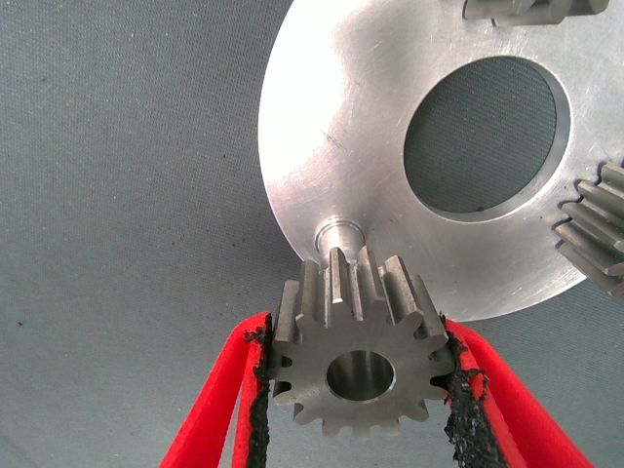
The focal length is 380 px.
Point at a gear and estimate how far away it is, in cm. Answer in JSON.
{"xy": [361, 332], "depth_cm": 7.8}
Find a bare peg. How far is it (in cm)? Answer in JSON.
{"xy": [339, 234], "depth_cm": 12.4}
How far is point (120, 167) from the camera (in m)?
0.12
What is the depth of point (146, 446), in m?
0.19
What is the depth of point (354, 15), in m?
0.10
